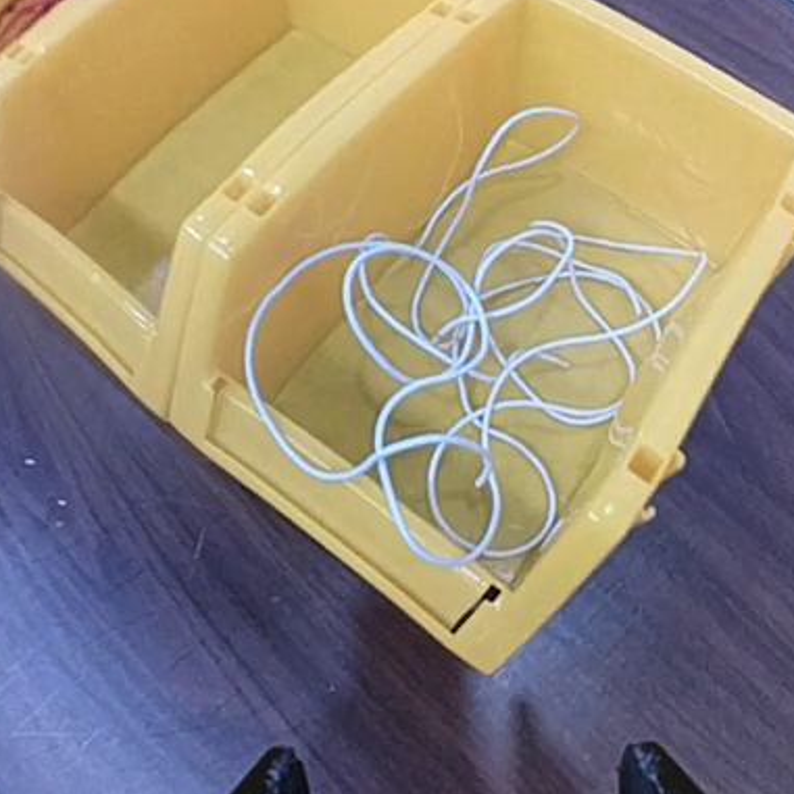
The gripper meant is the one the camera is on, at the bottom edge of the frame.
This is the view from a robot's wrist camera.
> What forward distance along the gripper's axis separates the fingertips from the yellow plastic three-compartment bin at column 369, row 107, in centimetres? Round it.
Roughly 13 cm.
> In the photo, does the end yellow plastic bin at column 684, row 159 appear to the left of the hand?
no
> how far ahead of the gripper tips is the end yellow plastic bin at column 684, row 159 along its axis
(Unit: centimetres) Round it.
About 17 cm, forward only.
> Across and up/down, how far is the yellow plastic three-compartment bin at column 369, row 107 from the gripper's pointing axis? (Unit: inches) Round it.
Go 1 in left and 4 in up.
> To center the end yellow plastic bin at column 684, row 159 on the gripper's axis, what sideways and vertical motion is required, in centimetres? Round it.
Shift 8 cm right and 7 cm up.
